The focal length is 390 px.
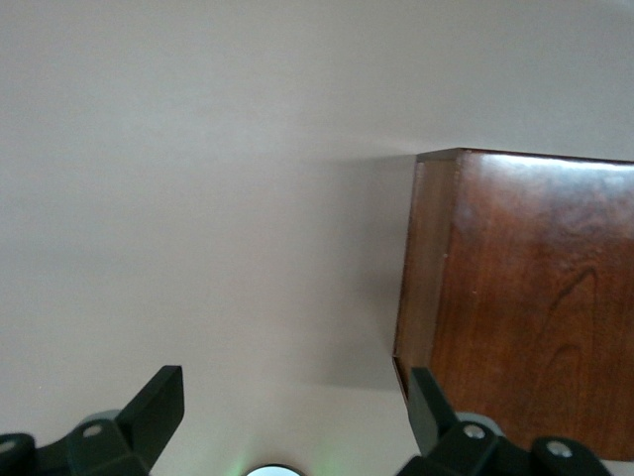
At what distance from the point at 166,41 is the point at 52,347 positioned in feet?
1.84

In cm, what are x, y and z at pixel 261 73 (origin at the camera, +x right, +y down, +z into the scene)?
(-9.0, -25.7, 58.5)

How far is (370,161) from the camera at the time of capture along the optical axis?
1.977 feet

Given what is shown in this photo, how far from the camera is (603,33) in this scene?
558 millimetres

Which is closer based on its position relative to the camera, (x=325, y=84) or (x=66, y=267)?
(x=325, y=84)

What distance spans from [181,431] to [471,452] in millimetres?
738

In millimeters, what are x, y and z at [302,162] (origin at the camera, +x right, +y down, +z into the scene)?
(-28, -126, 607)

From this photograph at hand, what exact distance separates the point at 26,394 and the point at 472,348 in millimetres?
777

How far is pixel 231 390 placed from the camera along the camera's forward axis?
685 mm

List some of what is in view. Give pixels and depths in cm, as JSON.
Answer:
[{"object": "mahogany box", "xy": [526, 297], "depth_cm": 41.7}]

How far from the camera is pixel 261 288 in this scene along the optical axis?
0.65 m

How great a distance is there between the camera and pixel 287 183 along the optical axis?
0.61 metres

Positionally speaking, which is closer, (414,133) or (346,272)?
(414,133)

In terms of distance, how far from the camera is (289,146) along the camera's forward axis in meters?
0.60

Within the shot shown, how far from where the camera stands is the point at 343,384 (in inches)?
26.59

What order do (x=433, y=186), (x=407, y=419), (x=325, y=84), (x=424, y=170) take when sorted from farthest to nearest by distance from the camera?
1. (x=407, y=419)
2. (x=325, y=84)
3. (x=424, y=170)
4. (x=433, y=186)

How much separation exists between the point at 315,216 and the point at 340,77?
21.6 centimetres

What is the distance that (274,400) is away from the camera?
0.69 metres
